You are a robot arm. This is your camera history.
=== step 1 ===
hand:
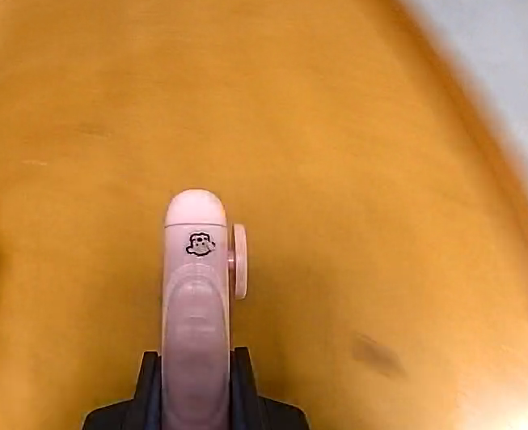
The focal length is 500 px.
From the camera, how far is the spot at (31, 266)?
About 18.7 cm.
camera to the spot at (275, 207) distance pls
Roughly 17.3 cm.
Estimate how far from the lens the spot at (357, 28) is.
Looks like 20.2 cm.
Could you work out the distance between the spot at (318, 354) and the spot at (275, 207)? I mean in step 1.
Somewhere around 5.3 cm.
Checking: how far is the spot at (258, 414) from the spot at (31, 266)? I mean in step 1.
I get 13.6 cm.
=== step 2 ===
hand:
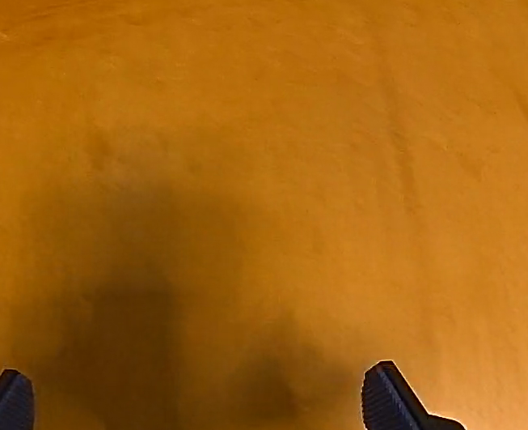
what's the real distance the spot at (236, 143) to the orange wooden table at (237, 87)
Around 3.1 cm, point to point.
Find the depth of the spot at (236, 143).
The spot at (236, 143) sits about 21.2 cm away.
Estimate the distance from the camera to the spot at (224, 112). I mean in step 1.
It's about 19.8 cm away.
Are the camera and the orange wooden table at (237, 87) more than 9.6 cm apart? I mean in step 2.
Yes.
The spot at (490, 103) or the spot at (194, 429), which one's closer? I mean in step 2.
Closer: the spot at (194, 429)
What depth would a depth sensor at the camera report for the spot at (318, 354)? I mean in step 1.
Its depth is about 14.7 cm.
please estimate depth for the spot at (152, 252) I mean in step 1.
The camera is 17.7 cm from the spot at (152, 252).
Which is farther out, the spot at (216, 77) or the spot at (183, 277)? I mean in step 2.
It would be the spot at (216, 77).
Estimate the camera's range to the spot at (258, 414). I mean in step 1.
Roughly 9.0 cm.
